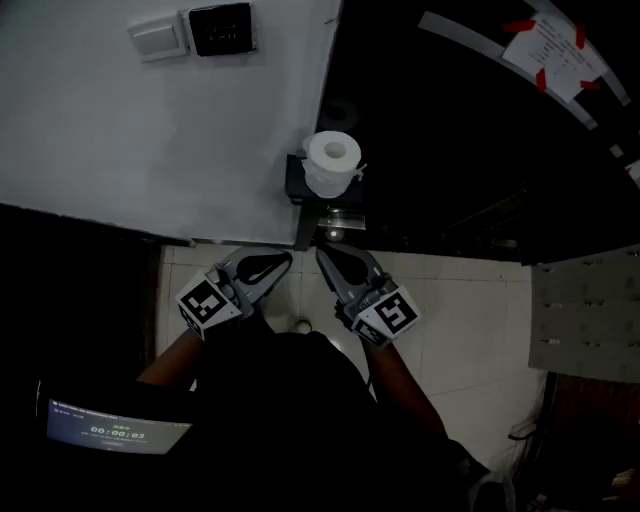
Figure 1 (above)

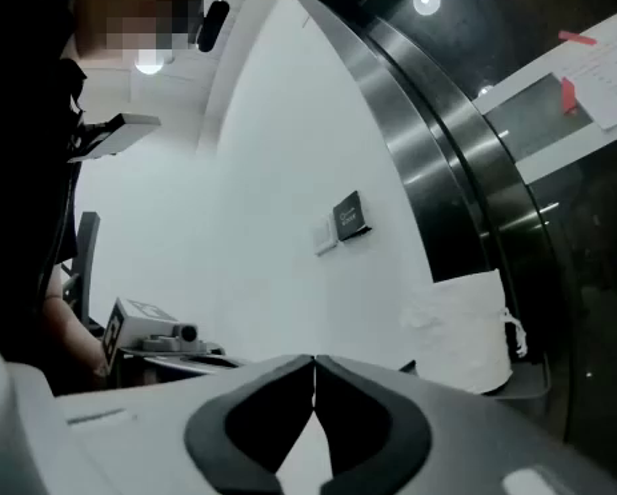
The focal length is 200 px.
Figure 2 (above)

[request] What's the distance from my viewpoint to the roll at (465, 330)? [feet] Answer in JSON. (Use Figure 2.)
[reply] {"estimate_ft": 0.4}
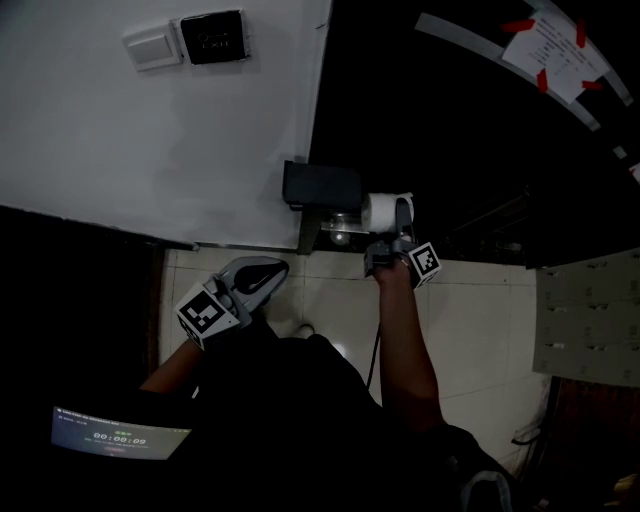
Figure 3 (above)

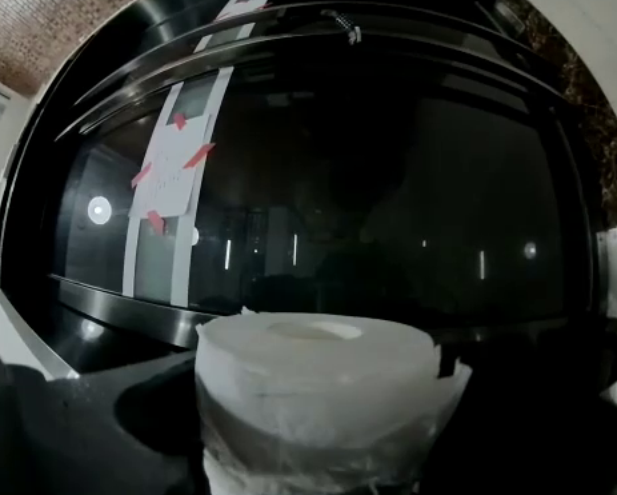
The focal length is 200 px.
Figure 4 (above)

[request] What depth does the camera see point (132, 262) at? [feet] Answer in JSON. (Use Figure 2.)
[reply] {"estimate_ft": 6.9}
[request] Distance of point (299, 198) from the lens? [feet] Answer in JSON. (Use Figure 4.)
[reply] {"estimate_ft": 1.3}
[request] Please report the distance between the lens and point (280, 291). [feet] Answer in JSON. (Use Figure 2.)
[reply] {"estimate_ft": 2.3}
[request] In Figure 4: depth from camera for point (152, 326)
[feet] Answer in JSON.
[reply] {"estimate_ft": 1.3}
